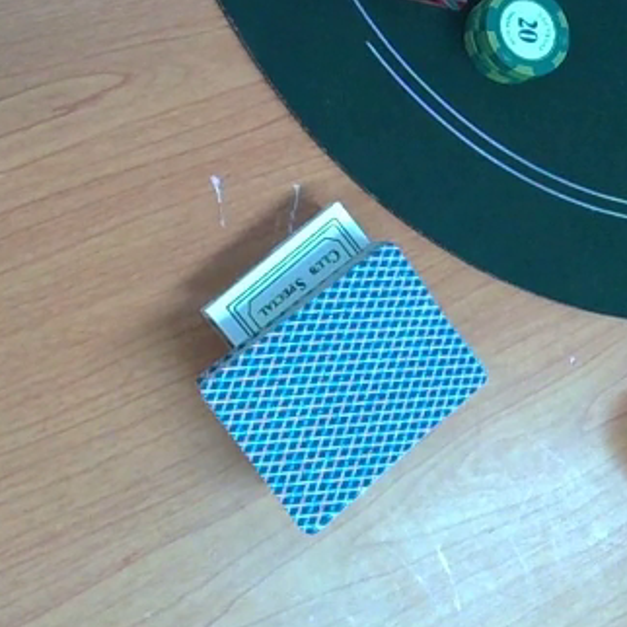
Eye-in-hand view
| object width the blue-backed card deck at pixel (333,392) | 84 mm |
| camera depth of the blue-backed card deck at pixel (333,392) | 260 mm |
